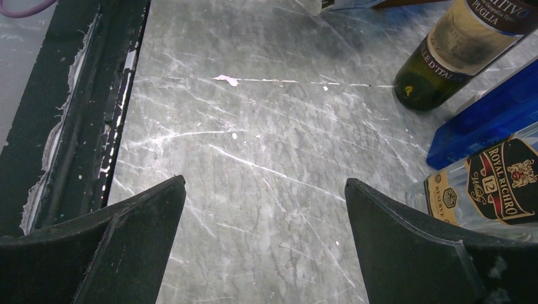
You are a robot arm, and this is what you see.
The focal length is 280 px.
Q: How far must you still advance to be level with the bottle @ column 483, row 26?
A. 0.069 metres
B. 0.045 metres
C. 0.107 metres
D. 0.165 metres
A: D
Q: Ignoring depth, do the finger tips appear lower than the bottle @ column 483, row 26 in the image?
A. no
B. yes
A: B
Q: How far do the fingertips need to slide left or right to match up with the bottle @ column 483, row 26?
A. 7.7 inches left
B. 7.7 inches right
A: B
